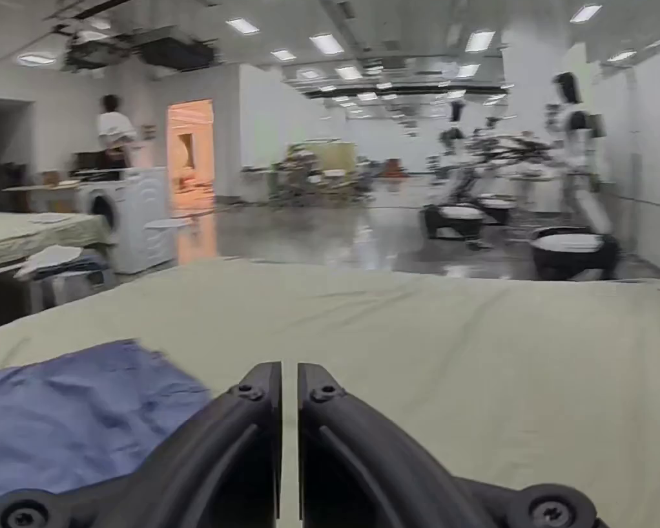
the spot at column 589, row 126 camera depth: 2.09 m.
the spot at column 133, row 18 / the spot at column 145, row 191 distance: 6.37 m.
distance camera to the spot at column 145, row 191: 2.67 m.
